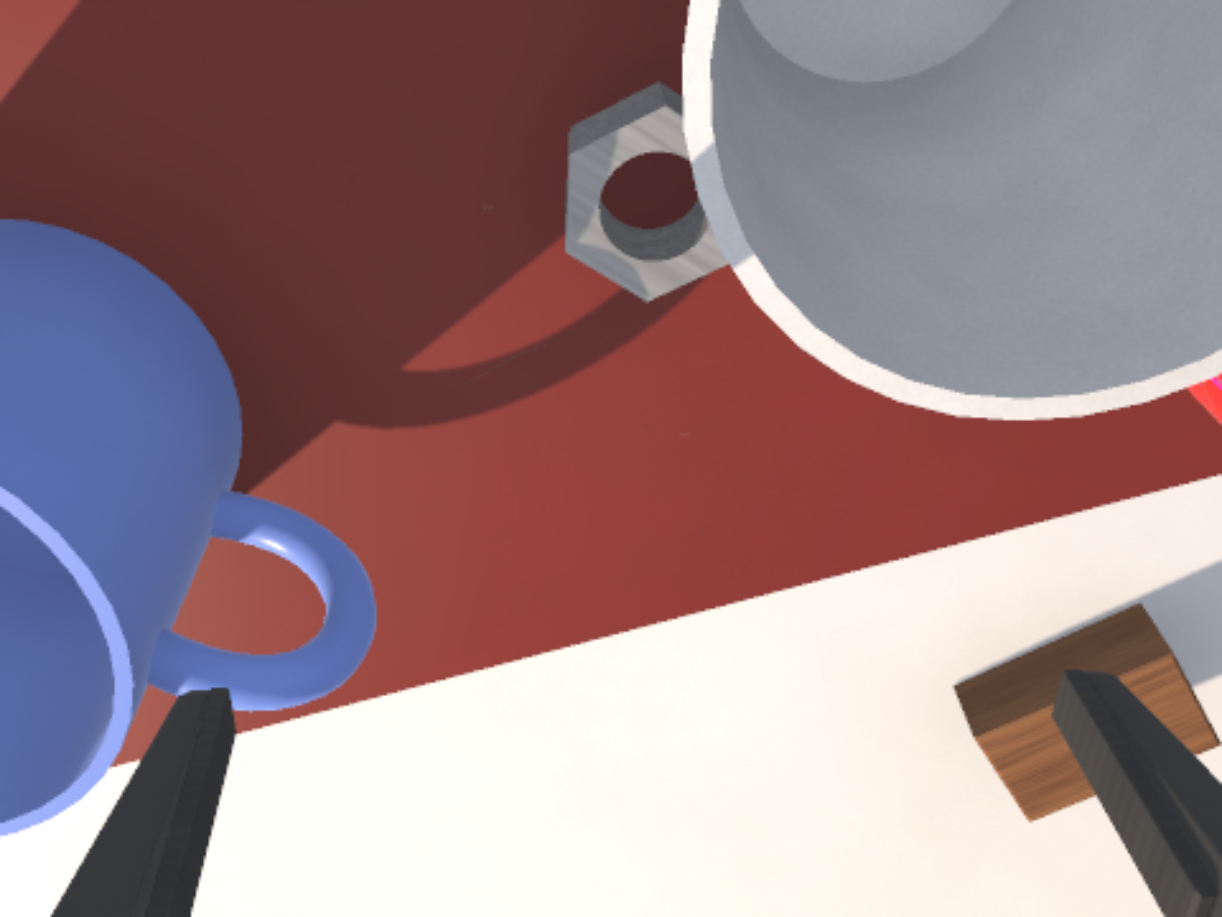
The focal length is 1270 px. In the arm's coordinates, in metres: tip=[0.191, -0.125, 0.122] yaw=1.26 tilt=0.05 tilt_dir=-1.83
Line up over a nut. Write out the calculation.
Nut: at (612, 238)
Spot straight below the gripper: (611, 293)
Error right in the image ~ 0.000 m
Error up in the image ~ 0.018 m
Image right, in the arm's axes = (cos(yaw), sin(yaw)) = (cos(1.26), sin(1.26)) = (0.306, 0.952)
Image up, in the arm's axes = (-sin(yaw), cos(yaw)) = (-0.952, 0.306)
Move = error right * image right + error up * image up = 0.000 * (0.306, 0.952) + 0.018 * (-0.952, 0.306) = (-0.017, 0.006) m
Target = tip + move = (0.191, -0.125) + (-0.017, 0.006) = (0.174, -0.119) m
Distance to move = sqrt((-0.017)**2 + 0.006**2) = 0.018 m
Lined up to begin with (within 0.02 m)? 0.018 < 0.02, so yes
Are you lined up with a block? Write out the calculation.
Block: at (1027, 696)
Spot straight below the gripper: (611, 293)
Error right in the image ~ 0.099 m
Error up in the image ~ -0.094 m
Image right, in the arm's axes = (cos(yaw), sin(yaw)) = (cos(1.26), sin(1.26)) = (0.306, 0.952)
Image up, in the arm's axes = (-sin(yaw), cos(yaw)) = (-0.952, 0.306)
Move = error right * image right + error up * image up = 0.099 * (0.306, 0.952) + (-0.094) * (-0.952, 0.306) = (0.120, 0.065) m
Target = tip + move = (0.191, -0.125) + (0.120, 0.065) = (0.311, -0.060) m
Distance to move = sqrt(0.120**2 + 0.065**2) = 0.136 m
Lined up (within 0.02 m)? 0.136 >= 0.02, so no
